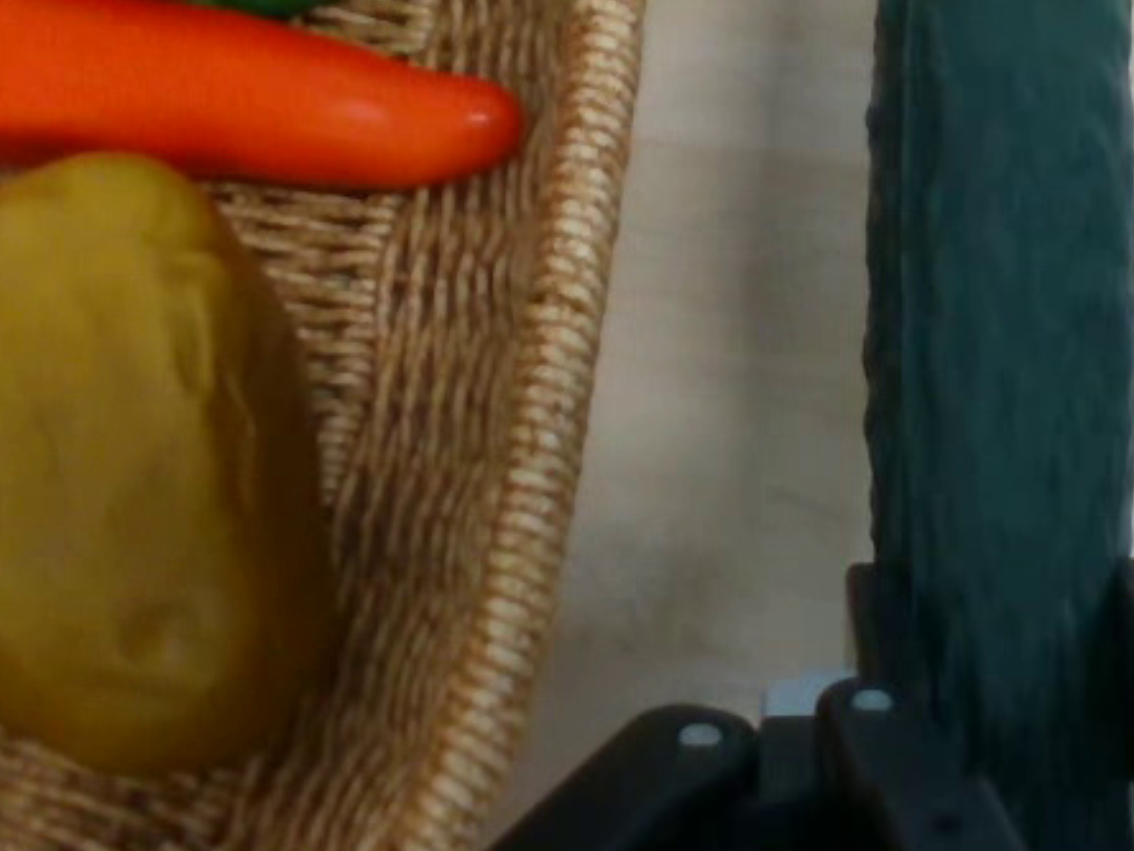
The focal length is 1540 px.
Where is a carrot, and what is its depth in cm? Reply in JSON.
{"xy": [57, 67], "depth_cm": 25.3}
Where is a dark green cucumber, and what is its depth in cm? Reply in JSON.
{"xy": [1005, 348], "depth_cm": 18.6}
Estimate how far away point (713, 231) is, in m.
0.292
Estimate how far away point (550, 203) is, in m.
0.212
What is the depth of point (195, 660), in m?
0.218
